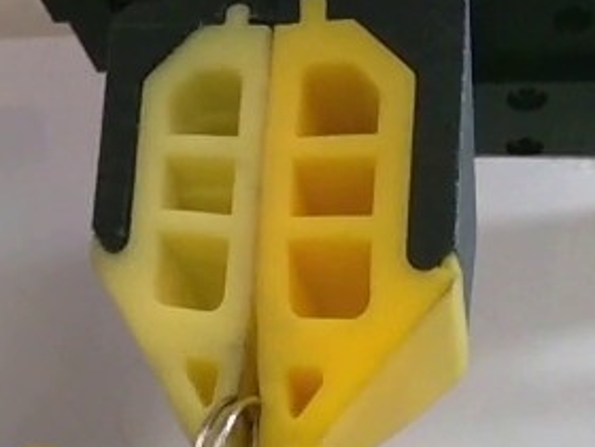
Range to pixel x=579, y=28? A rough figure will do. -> around 0.15 meters
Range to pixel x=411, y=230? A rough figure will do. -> around 0.11 meters
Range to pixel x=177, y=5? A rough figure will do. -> around 0.13 meters
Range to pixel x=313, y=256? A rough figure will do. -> around 0.11 meters
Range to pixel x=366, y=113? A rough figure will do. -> around 0.12 meters
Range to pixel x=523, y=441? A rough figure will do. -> around 0.33 meters
